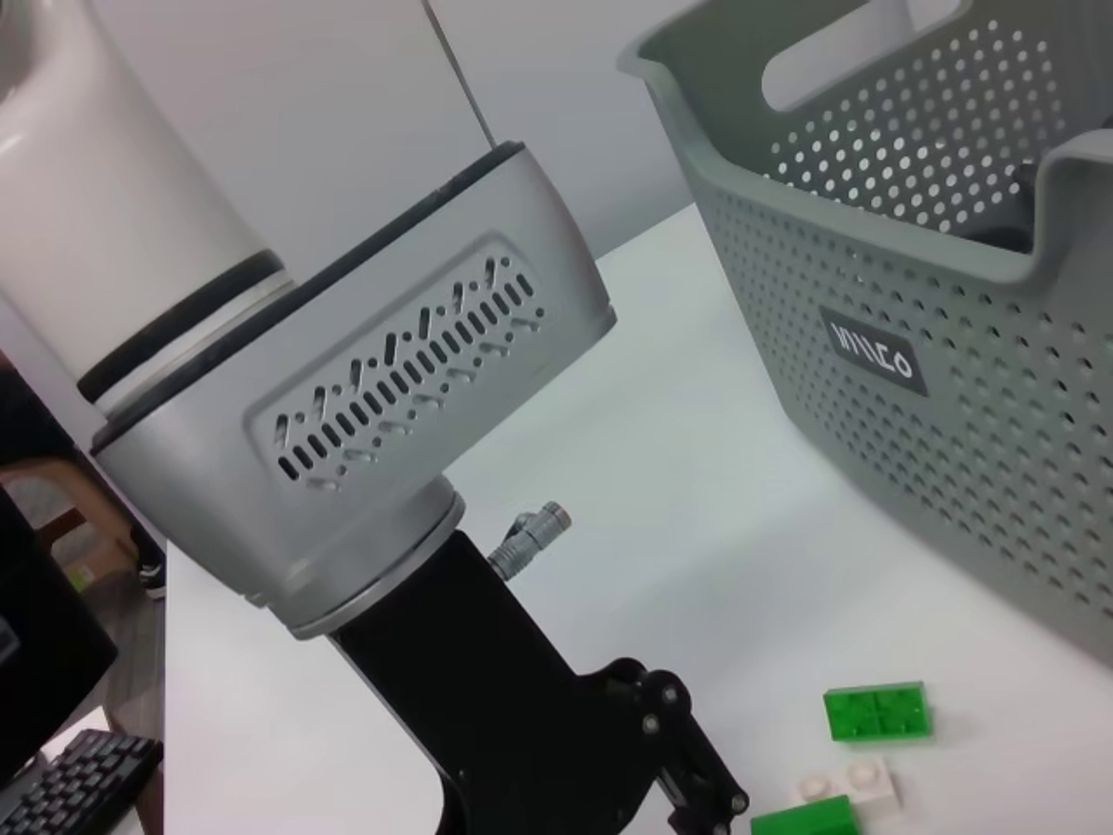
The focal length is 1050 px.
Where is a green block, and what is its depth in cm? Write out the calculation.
Pixel: (887, 712)
Edges: (828, 718), (928, 708)
Apparent span = sqrt((928 - 828)^2 + (718 - 708)^2) = 100 px
Actual span ≈ 3.3 cm
Depth = focal length * actual span / apparent span = 1050 * 3.3 / 100 = 34.6 cm
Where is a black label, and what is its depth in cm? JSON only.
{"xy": [879, 352], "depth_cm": 35.0}
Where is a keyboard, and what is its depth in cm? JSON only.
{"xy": [91, 787], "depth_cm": 85.4}
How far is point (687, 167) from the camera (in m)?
0.431
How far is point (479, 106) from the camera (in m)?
0.794
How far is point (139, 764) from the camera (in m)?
0.857
